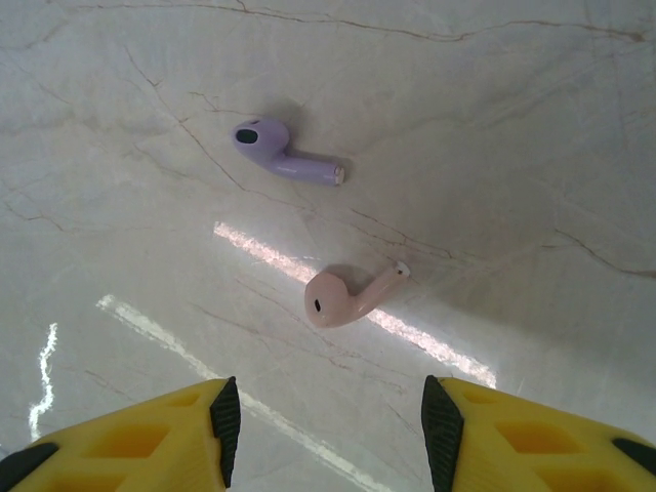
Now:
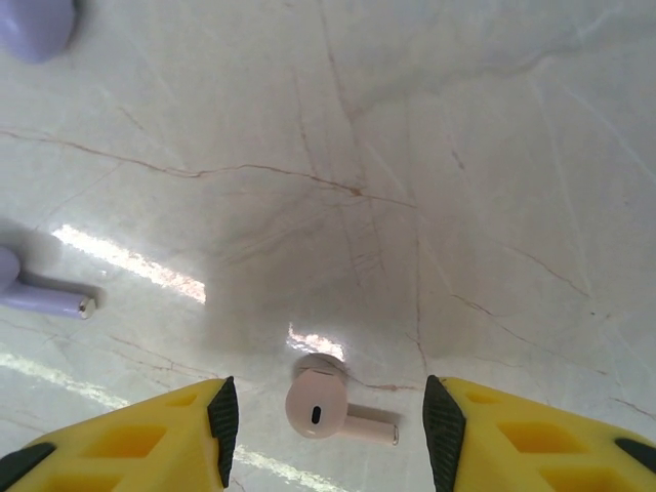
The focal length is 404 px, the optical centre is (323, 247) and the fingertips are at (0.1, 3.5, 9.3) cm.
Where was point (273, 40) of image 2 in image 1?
out of view
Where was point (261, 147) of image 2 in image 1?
[532, 1]
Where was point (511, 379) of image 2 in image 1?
out of view
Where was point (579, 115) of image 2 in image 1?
out of view
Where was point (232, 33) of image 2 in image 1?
out of view
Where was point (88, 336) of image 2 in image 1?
[331, 210]
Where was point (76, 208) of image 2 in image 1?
[340, 82]
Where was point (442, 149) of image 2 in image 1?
out of view
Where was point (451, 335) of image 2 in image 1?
out of view
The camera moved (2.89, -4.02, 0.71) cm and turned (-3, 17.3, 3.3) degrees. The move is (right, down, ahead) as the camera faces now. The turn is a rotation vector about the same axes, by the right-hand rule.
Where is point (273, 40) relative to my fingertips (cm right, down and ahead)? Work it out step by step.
Same point in image 1: out of view, so can't triangulate
Depth by eye ≈ 8.2 cm
Right of the camera = (x - centre x) × depth / focal length = (273 - 323) × 8.2 / 404 = -1.0 cm
Down from the camera = (y - centre y) × depth / focal length = (40 - 247) × 8.2 / 404 = -4.2 cm
From the fingertips = (right, down, depth) - fingertips = (-1.0, -4.2, 8.2) - (0.1, 3.5, 9.3) = (-1.1, -7.7, -1.1) cm
Between the fingers? no
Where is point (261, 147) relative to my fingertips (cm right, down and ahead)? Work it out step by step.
Same point in image 1: (532, 1)
Lens distortion: small
Corrected for the turn = (532, 1) rotated by (3, -17.3, -3.3) degrees = (385, -11)
Parallax in y = -11 - 147 = -158 px
Pixels from centre = -11 - 247 = -258 px
Depth = (focal length × move down - pixels from centre × move ahead) / parallax = (404 × (-4.02) - (-258) × 0.71) / (-158) = (-1624.08 - (-183.18)) / (-158) = -1440.9 / (-158) = 9.1 cm
Right of the camera = (x - centre x) × depth / focal length = (261 - 323) × 9.1 / 404 = -1.4 cm
Down from the camera = (y - centre y) × depth / focal length = (147 - 247) × 9.1 / 404 = -2.3 cm
From the fingertips = (right, down, depth) - fingertips = (-1.4, -2.3, 9.1) - (0.1, 3.5, 9.3) = (-1.5, -5.8, -0.2) cm
Between the fingers? no
